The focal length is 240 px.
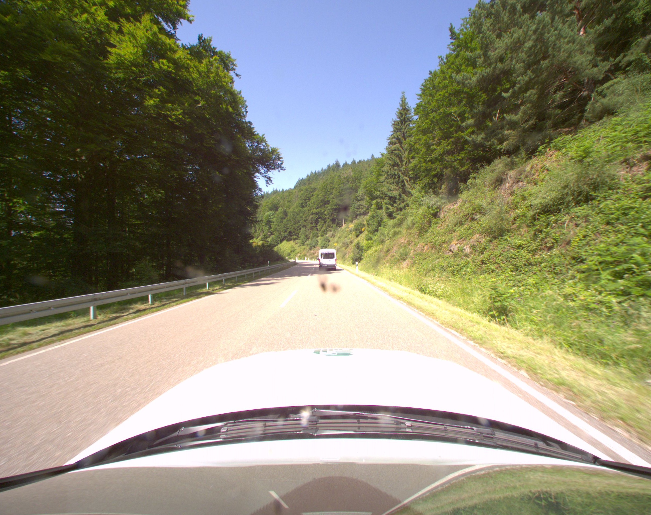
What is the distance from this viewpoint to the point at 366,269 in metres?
27.6

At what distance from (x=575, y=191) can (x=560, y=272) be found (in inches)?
133

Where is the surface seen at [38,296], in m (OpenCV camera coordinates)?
(-14.11, 1.91, 11.77)

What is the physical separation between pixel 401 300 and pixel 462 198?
1700 cm

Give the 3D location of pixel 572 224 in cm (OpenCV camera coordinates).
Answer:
(847, -108, 853)

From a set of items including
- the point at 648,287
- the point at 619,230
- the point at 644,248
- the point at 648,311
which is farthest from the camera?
the point at 619,230

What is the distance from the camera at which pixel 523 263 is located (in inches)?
384

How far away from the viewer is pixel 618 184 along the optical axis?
26.0 ft

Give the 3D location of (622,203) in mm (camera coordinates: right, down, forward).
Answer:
(8907, -1581, 7408)

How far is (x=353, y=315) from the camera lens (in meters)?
6.45

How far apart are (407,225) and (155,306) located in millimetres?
26106

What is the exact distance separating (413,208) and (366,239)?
12.6 m

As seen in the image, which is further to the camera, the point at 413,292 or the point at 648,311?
the point at 413,292

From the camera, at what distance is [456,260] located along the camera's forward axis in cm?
1381

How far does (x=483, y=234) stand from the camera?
1347cm

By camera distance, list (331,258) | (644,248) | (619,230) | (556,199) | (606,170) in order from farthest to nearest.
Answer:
(331,258)
(556,199)
(606,170)
(619,230)
(644,248)

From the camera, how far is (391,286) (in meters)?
12.0

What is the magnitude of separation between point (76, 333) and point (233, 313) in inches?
126

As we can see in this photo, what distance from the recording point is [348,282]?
1502cm

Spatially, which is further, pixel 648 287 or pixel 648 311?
pixel 648 287

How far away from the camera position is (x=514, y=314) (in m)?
6.11

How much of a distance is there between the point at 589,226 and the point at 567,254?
3.26 ft

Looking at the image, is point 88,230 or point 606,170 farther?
point 88,230
